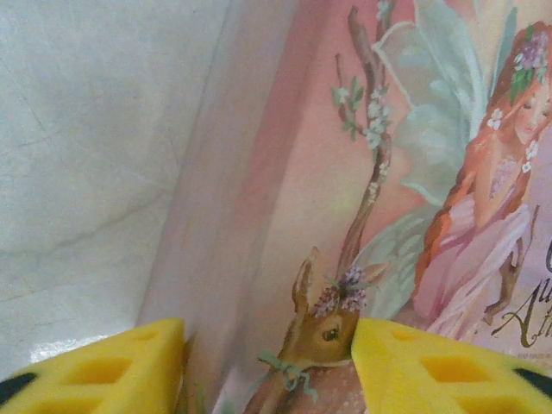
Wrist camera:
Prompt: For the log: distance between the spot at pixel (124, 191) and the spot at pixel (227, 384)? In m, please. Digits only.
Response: 0.090

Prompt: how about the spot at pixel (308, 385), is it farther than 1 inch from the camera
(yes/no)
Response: yes

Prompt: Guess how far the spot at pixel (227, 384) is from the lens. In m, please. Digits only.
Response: 0.073

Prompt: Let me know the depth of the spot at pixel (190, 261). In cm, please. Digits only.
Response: 9.9

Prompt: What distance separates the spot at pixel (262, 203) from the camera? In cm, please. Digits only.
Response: 7.1

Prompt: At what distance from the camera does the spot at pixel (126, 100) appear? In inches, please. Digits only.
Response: 5.0

